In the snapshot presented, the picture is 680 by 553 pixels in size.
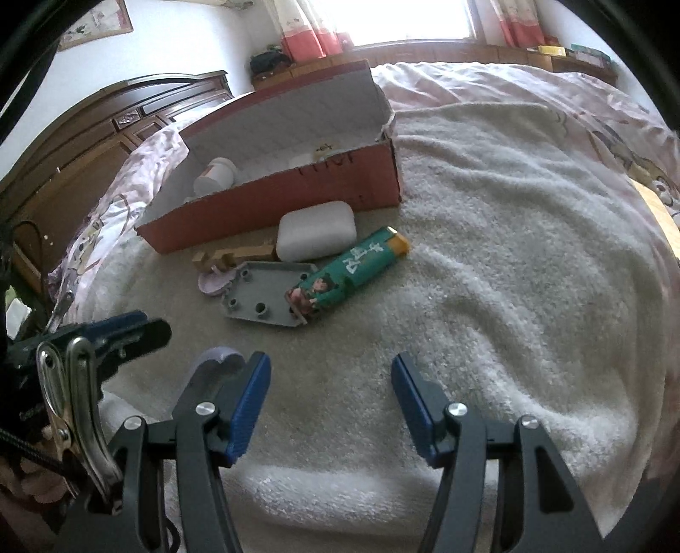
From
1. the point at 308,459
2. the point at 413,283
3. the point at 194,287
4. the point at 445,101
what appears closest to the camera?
the point at 308,459

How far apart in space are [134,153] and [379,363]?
2.927 feet

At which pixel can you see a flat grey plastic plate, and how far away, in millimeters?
[264, 293], 169 millimeters

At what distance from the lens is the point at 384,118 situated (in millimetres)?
250

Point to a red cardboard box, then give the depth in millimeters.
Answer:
[297, 199], 185 millimeters

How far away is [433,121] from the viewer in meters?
0.24

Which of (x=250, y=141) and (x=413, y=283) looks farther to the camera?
(x=250, y=141)

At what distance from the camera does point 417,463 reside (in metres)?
0.09

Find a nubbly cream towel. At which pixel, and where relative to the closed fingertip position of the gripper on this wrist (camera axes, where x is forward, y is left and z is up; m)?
[488,238], offset (0.013, -0.102, 0.071)

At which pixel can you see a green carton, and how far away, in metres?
(352, 267), 0.148 metres

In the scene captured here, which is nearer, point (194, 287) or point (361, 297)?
point (361, 297)

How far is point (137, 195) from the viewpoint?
1.637ft

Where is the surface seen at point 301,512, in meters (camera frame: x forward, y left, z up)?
(0.077, 0.011, -0.090)

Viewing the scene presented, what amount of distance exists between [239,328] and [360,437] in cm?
10.3

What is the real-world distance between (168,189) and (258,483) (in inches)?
13.30

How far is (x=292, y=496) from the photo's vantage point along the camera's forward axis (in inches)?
3.28

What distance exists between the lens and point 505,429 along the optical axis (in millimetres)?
63

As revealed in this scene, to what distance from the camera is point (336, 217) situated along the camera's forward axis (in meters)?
0.17

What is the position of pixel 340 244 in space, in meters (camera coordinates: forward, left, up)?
(0.164, -0.007, 0.030)

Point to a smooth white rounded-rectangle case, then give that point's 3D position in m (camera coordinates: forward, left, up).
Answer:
(316, 229), at (0.167, 0.008, 0.040)

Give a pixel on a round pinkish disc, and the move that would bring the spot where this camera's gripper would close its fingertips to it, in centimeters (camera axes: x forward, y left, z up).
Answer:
(212, 282), offset (6.5, 9.4, 4.3)

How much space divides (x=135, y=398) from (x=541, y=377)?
281 mm

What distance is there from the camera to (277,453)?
114mm
